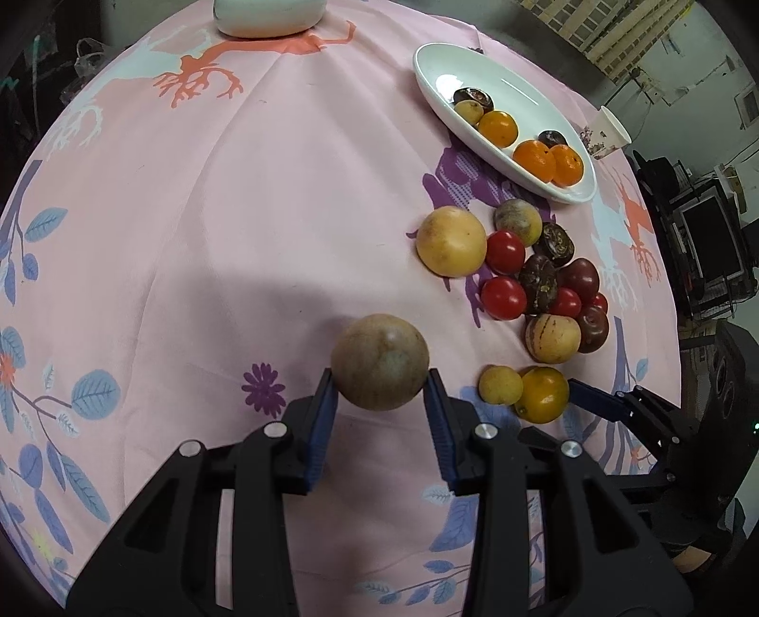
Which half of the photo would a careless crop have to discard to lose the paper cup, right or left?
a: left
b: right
b: right
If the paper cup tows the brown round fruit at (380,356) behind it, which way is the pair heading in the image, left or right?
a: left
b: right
b: right
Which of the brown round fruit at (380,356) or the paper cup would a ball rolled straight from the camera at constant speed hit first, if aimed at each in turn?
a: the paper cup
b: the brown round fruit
b: the brown round fruit
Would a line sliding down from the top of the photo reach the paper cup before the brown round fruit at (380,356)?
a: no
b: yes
b: yes
